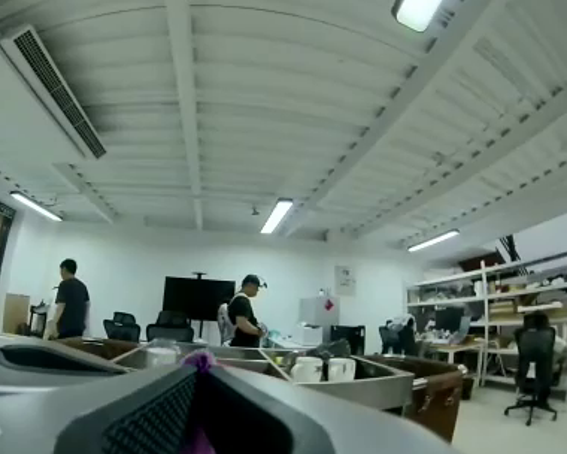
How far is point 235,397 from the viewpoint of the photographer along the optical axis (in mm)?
80

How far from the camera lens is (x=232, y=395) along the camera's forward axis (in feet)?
0.266

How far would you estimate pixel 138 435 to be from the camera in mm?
48

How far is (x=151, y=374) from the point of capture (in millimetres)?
75

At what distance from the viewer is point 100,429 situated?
3.6cm

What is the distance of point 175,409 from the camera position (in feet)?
0.235
